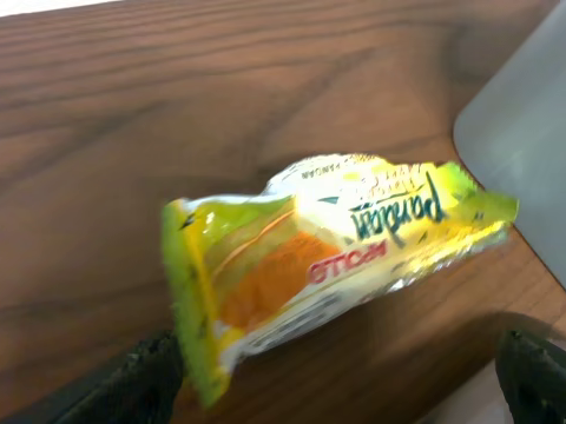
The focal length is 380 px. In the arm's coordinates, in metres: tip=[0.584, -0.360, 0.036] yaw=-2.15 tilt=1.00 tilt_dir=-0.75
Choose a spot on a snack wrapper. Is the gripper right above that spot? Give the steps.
Snack wrapper: pixel (282, 254)
Spot straight below the gripper: (305, 367)
Offset right in the picture ≈ -0.012 m
Offset up in the picture ≈ 0.031 m
Picture right, in the arm's axes = (cos(yaw), sin(yaw)) = (cos(-2.15), sin(-2.15)) = (-0.547, -0.837)
Picture up, in the arm's axes = (-sin(yaw), cos(yaw)) = (0.837, -0.547)
Move = offset right · picture right + offset up · picture up = -0.012 · (-0.547, -0.837) + 0.031 · (0.837, -0.547) = (0.033, -0.007) m
Goal = tip + move = (0.584, -0.360) + (0.033, -0.007) = (0.617, -0.367) m
Distance to move = √(0.033² + (-0.007)²) = 0.034 m
Lined up (within 0.02 m)? 0.034 ≥ 0.02, so no
